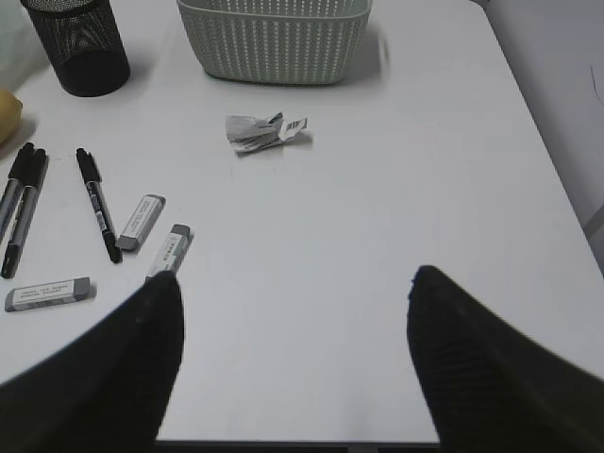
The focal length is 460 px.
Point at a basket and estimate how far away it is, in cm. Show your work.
Location: (265, 41)
Opposite edges: (190, 42), (359, 42)
Size in the image = 359 − 190 = 169 px
Physical size ≈ 17.5 cm
Distance = focal length × physical size / size in the image = 460 × 17.5 / 169 = 47.6 cm
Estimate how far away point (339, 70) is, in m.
0.50
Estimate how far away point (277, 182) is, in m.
0.43
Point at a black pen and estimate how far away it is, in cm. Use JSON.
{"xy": [91, 175], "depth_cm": 41.8}
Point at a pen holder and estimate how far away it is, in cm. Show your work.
Location: (78, 33)
Opposite edges: (48, 54), (114, 22)
Size in the image = √((114 − 48)² + (54 − 22)²) = 73 px
Physical size ≈ 7.2 cm
Distance = focal length × physical size / size in the image = 460 × 7.2 / 73 = 45.4 cm
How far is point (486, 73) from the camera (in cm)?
53.6
